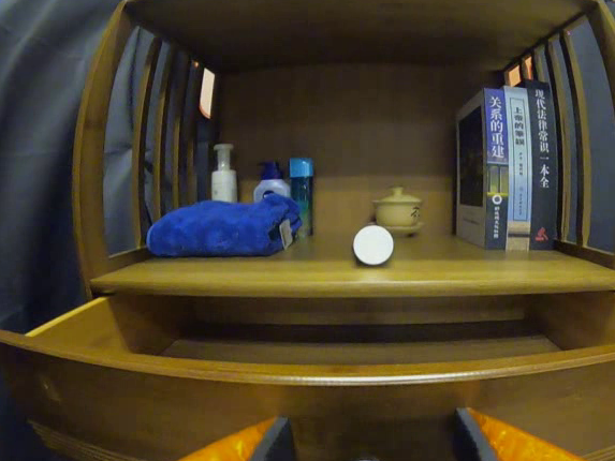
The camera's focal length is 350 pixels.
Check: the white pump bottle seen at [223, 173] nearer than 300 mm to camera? no
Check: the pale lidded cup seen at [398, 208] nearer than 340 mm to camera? no
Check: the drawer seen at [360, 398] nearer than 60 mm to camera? no
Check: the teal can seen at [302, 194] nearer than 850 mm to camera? yes
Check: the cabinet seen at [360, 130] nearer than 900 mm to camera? yes
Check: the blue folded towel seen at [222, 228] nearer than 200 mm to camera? no
